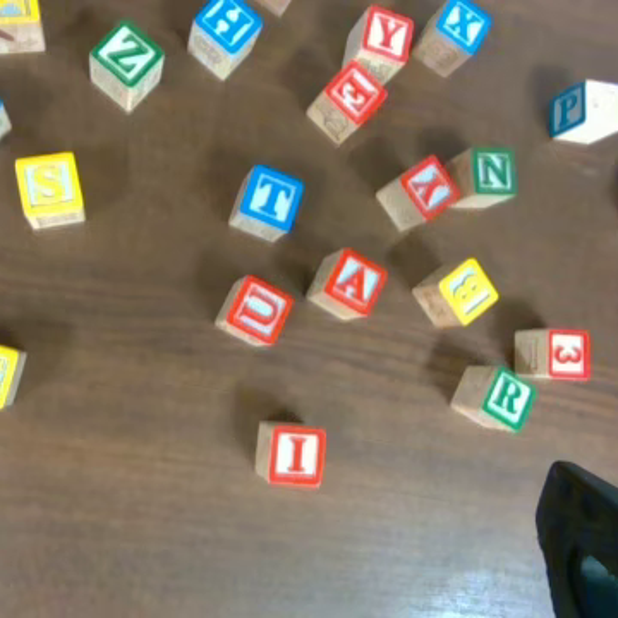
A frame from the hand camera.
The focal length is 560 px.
The red-lettered cube at (254, 311) has a width of 3.4 cm.
In camera coordinates, the red-lettered cube at (254, 311) has a depth of 30.5 cm.
